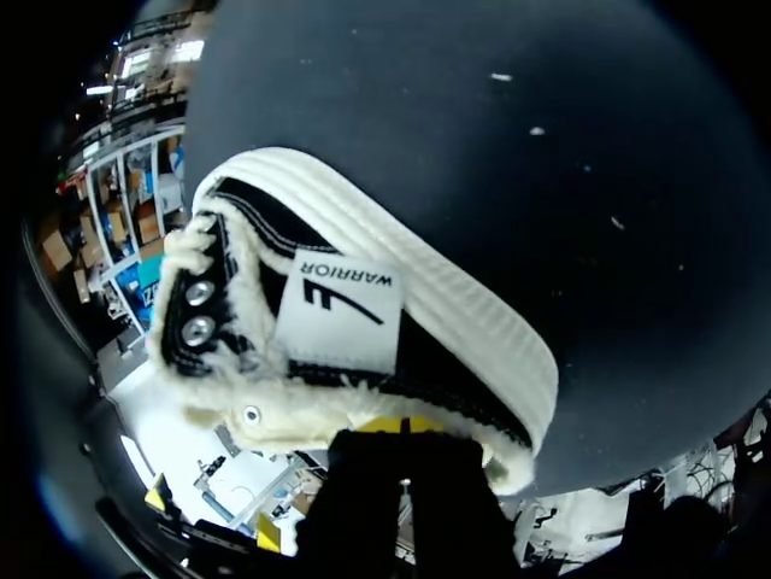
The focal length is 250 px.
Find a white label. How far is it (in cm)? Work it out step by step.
Position in the image: (341, 302)
Edges: (280, 302), (399, 321)
Size in the image = sqrt((399 - 280)**2 + (321 - 302)**2) = 121 px
Real size ~ 3.7 cm
Depth = focal length * real size / size in the image = 250 * 3.7 / 121 = 7.6 cm
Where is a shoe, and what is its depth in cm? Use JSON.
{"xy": [245, 343], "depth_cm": 6.0}
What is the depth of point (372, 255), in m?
0.087
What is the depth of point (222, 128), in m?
0.152
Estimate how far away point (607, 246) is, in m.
0.063
